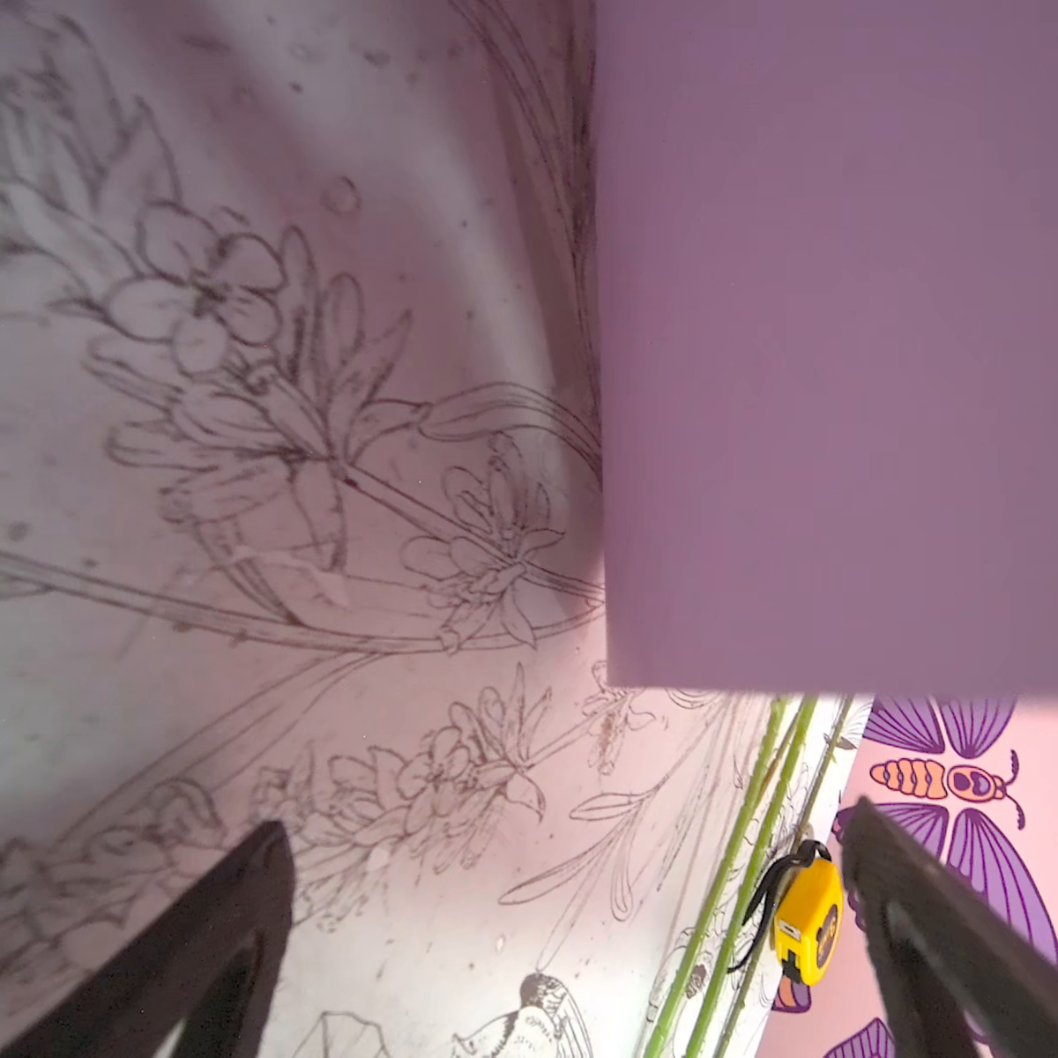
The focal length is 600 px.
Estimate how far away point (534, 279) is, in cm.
13.2
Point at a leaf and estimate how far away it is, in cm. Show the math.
Position in the image: (138, 182)
Opposite edges: (116, 243), (163, 140)
Apparent size = √((163 − 116)² + (243 − 140)²) = 113 px
Physical size ≈ 1.4 cm
Depth = focal length × physical size / apparent size = 600 × 1.4 / 113 = 7.4 cm
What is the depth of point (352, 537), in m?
0.109
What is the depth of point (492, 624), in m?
0.140
